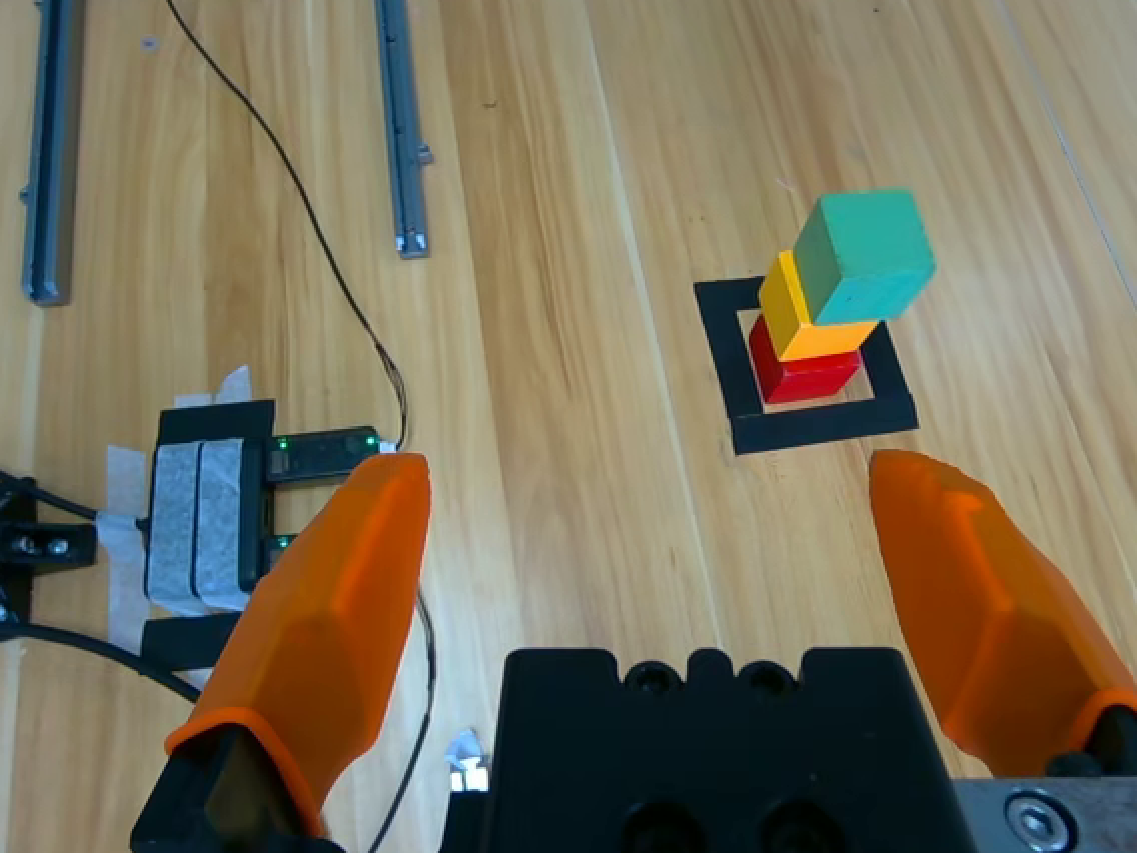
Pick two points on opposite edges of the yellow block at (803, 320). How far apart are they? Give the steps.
Real size ≈ 5.1 cm
Edge pixels: (761, 286), (843, 353)
Size in pixels = √((843 − 761)² + (353 − 286)²) = 106 px
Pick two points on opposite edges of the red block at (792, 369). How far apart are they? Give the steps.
Real size ≈ 4.9 cm
Edge pixels: (750, 355), (841, 387)
Size in pixels = √((841 − 750)² + (387 − 355)²) = 96 px
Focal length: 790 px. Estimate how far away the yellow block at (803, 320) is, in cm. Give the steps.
Distance from the camera = focal length × real size / size in pixels = 790 × 5.1 / 106 = 38.0 cm
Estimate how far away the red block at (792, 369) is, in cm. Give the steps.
Distance from the camera = focal length × real size / size in pixels = 790 × 4.9 / 96 = 40.3 cm
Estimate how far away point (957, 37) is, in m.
0.52
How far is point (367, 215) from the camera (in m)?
0.44
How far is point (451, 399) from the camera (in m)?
0.41
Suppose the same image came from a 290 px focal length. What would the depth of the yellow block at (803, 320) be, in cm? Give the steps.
Distance from the camera = focal length × real size / size in pixels = 290 × 5.1 / 106 = 14.0 cm
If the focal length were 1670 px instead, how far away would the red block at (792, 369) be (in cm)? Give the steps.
Distance from the camera = focal length × real size / size in pixels = 1670 × 4.9 / 96 = 85.2 cm
